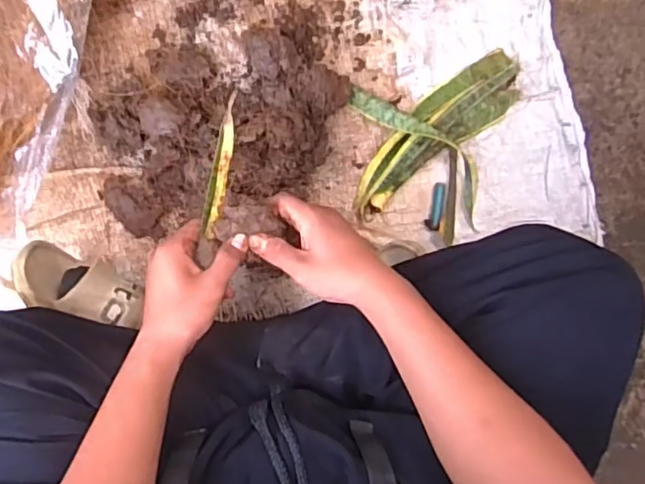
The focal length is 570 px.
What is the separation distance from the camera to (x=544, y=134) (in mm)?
771

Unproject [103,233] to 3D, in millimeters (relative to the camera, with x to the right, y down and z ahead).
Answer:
(-257, -10, 671)

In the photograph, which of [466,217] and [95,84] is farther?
[466,217]

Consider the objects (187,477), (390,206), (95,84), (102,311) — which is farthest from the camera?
(390,206)

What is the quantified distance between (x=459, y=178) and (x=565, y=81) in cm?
20.1

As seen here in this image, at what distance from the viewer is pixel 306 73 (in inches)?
26.68

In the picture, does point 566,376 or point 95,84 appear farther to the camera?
point 95,84

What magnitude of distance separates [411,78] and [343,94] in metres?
0.112

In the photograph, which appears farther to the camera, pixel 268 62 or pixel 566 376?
pixel 268 62

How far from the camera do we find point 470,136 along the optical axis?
0.742m

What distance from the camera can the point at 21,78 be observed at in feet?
1.988

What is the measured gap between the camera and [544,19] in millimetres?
772

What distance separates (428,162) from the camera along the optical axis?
745 millimetres

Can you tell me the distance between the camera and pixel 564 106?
2.542 feet

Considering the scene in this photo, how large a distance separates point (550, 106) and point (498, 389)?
0.471m

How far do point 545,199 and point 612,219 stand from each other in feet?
0.338

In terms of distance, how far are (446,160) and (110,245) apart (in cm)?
43.1

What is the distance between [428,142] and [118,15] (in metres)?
0.403

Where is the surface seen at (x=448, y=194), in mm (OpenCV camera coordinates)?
(163, -61, 742)

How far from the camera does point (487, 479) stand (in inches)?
16.61

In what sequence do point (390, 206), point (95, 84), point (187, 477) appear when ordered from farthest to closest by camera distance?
point (390, 206)
point (95, 84)
point (187, 477)

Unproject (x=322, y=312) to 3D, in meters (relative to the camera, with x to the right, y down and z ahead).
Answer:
(0.001, 0.070, 0.574)

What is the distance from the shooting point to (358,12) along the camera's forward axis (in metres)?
0.733
